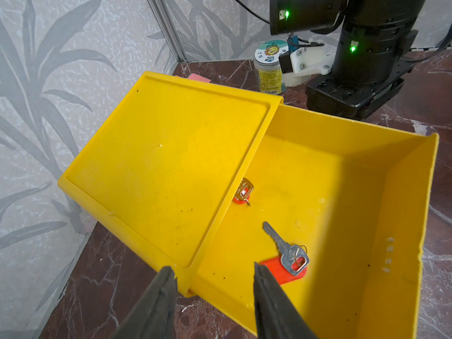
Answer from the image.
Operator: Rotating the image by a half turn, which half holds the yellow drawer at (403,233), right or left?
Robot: Left.
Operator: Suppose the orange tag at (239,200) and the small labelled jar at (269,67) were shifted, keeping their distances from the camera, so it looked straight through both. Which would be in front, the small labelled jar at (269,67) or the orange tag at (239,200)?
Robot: The orange tag.
